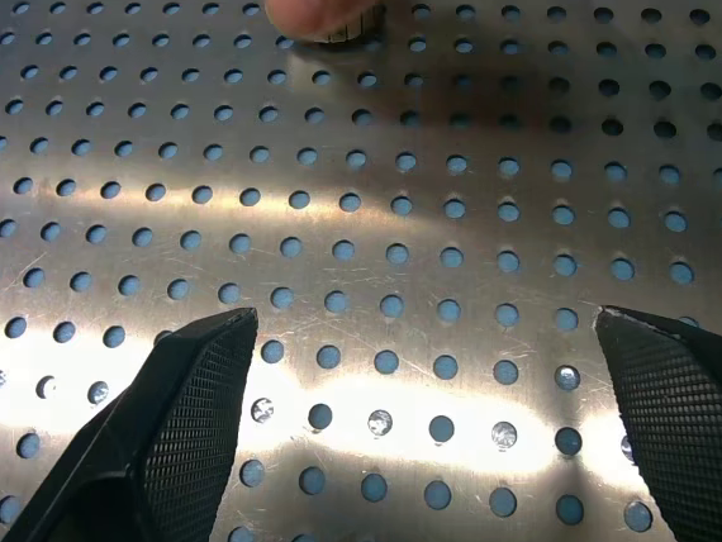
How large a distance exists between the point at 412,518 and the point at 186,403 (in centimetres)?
7.4

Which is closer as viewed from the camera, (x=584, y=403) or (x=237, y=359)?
(x=237, y=359)

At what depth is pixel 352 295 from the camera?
0.141 meters

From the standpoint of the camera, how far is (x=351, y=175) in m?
0.155

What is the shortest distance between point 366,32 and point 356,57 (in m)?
0.012

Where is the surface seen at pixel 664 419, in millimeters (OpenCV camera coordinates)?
(48, 24, 78)

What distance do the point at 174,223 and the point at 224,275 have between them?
0.98 inches

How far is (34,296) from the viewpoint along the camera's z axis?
0.149 meters

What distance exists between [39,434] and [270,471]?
0.064 metres

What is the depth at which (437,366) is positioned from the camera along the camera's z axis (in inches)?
5.20

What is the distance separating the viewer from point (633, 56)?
162 millimetres

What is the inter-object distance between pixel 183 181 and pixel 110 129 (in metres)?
0.036

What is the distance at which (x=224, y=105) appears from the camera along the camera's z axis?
0.170 metres

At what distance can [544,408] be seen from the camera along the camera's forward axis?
12.5cm

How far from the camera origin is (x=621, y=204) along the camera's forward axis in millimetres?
144

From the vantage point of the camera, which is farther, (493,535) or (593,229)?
(593,229)

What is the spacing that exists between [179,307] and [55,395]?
4.0cm

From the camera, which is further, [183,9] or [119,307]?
[183,9]

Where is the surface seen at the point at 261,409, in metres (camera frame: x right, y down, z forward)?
(-0.026, 0.036, 0.132)

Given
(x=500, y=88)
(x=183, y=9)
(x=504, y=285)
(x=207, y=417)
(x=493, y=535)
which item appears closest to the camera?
(x=207, y=417)

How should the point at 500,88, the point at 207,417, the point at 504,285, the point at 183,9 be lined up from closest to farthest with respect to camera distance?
the point at 207,417 < the point at 504,285 < the point at 500,88 < the point at 183,9

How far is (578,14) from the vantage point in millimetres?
171

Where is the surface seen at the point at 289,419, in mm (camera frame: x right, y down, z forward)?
(-18, 38, 130)
